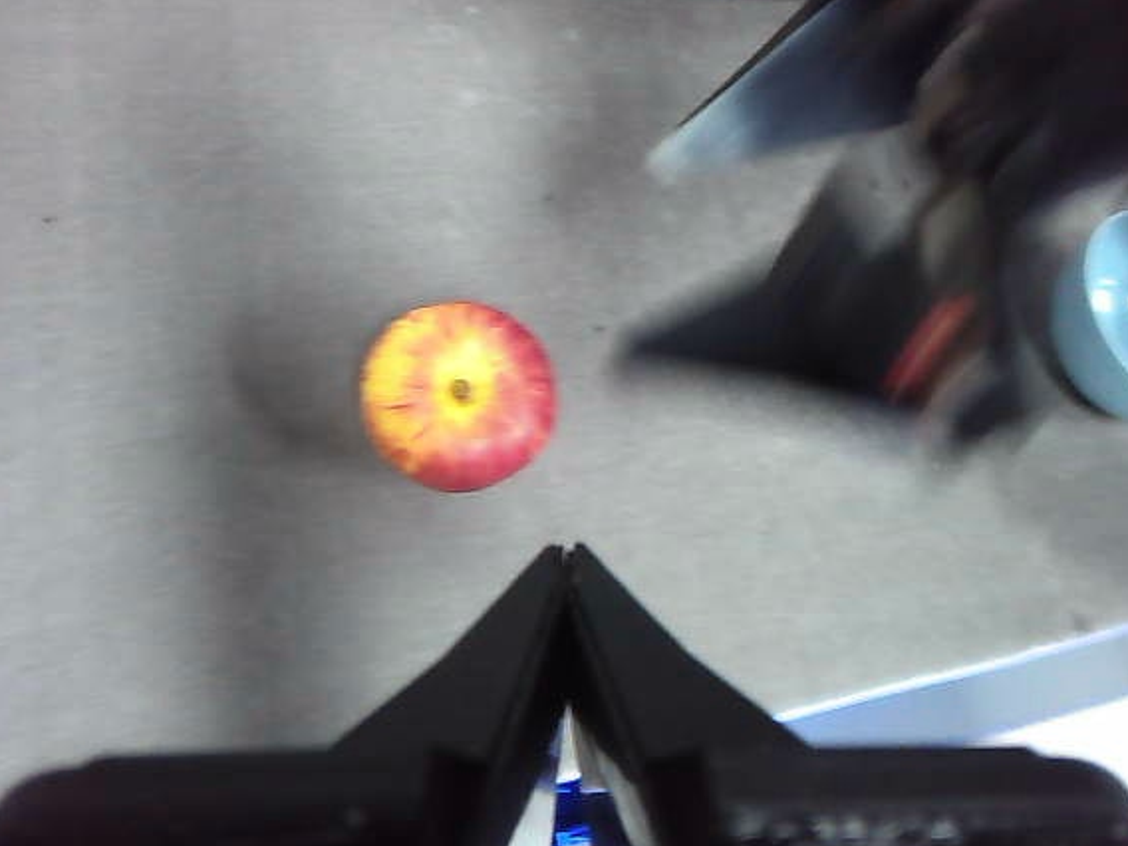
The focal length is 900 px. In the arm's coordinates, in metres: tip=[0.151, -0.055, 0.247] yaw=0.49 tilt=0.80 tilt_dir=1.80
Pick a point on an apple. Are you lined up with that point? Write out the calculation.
Apple: at (455, 380)
Going straight down, the gripper lands at: (399, 722)
Error right in the image ≈ 0.005 m
Error up in the image ≈ 0.109 m
Image right, in the arm's axes = (cos(yaw), sin(yaw)) = (cos(0.49), sin(0.49)) = (0.882, 0.471)
Image up, in the arm's axes = (-sin(yaw), cos(yaw)) = (-0.471, 0.882)
Move = error right × image right + error up × image up = 0.005 × (0.882, 0.471) + 0.109 × (-0.471, 0.882) = (-0.047, 0.098) m
Goal = tip + move = (0.151, -0.055) + (-0.047, 0.098) = (0.104, 0.043) m
Length of the move = √((-0.047)² + 0.098²) = 0.109 m
Lined up (within 0.02 m)? 0.109 ≥ 0.02, so no
